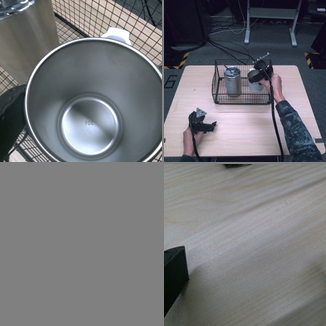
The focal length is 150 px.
(1) Kindly provide the distance between the spot at pixel (11, 129) and the spot at pixel (107, 15).
Options: 9.6 cm | 32.2 cm | 59.0 cm | 17.6 cm
Solution: 32.2 cm
(2) So how far is the spot at pixel (99, 147) from the spot at pixel (17, 122)?
Options: 10.6 cm | 6.2 cm | 31.3 cm | 18.2 cm
Solution: 6.2 cm
(3) From this vantage point, how far off is the spot at pixel (107, 15)?
Options: 16.7 cm | 32.8 cm | 11.9 cm | 23.4 cm
Solution: 32.8 cm
(4) Hey, which is nearer the camera, the spot at pixel (17, 122) or the spot at pixel (99, 147)?
Options: the spot at pixel (99, 147) | the spot at pixel (17, 122)
Solution: the spot at pixel (17, 122)
(5) Quick one: depth of the spot at pixel (11, 129)?
Options: 3.5 cm | 6.9 cm | 13.6 cm
Solution: 6.9 cm
(6) Out of the spot at pixel (13, 116) and the spot at pixel (36, 21), which is closer in?
Options: the spot at pixel (13, 116) | the spot at pixel (36, 21)
Solution: the spot at pixel (13, 116)
(7) distance from camera to the spot at pixel (12, 119)?
Options: 26.3 cm | 13.6 cm | 7.0 cm
Solution: 7.0 cm
(8) Determine the distance from the spot at pixel (36, 21) to the spot at pixel (12, 119).
Options: 16.4 cm | 8.5 cm
Solution: 8.5 cm
